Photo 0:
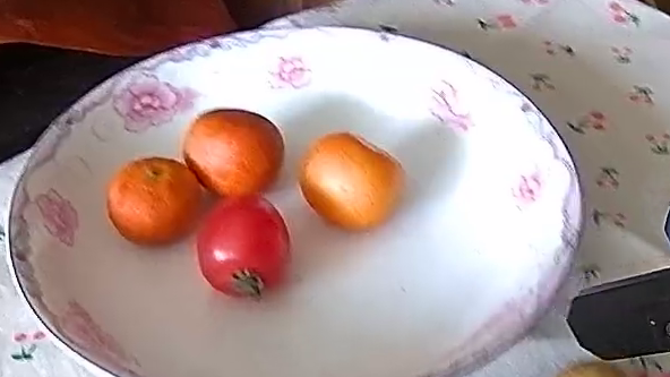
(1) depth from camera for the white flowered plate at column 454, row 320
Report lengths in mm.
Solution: roughly 253 millimetres
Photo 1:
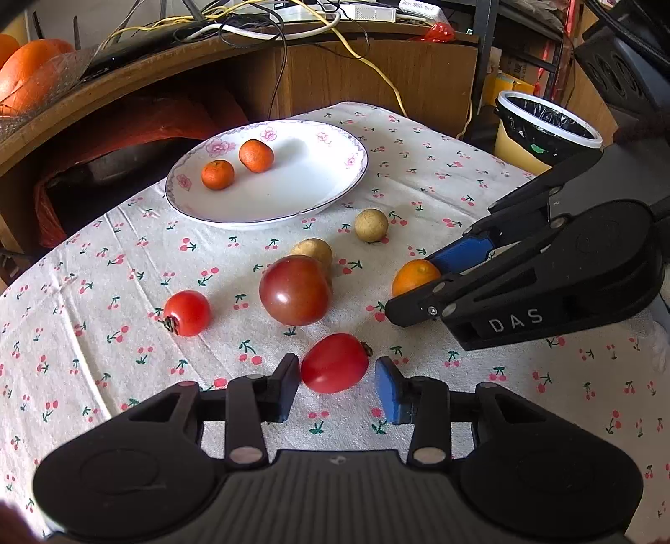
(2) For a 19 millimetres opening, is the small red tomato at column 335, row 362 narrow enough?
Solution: no
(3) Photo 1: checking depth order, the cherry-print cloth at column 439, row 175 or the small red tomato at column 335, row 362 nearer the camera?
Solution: the small red tomato
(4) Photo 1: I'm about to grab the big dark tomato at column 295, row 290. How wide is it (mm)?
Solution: roughly 39 millimetres
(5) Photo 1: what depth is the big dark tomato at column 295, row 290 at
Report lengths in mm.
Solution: roughly 161 millimetres
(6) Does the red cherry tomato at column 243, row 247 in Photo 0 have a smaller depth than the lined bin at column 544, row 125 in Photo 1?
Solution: yes
